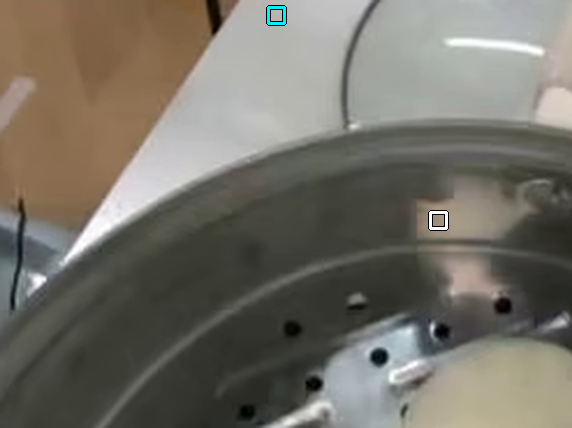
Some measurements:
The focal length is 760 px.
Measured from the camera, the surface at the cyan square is 54.7 centimetres away.
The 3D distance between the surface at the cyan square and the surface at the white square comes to 32.0 centimetres.
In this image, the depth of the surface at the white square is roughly 26.3 centimetres.
